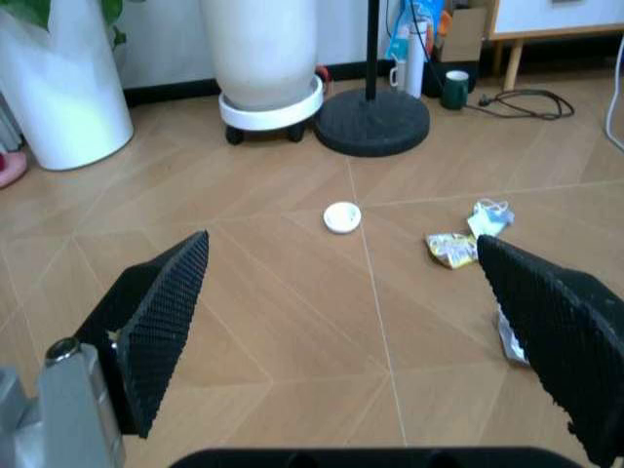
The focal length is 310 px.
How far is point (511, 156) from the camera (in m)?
0.954
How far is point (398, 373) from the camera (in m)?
0.535
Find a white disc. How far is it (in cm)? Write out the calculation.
Location: (341, 216)
Edge pixels: (323, 217), (361, 217)
Size in pixels = 361 - 323 = 38 px
Actual size: about 9.6 cm
Distance = focal length * actual size / size in pixels = 310 * 9.6 / 38 = 78.3 cm
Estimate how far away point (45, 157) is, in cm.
111.0
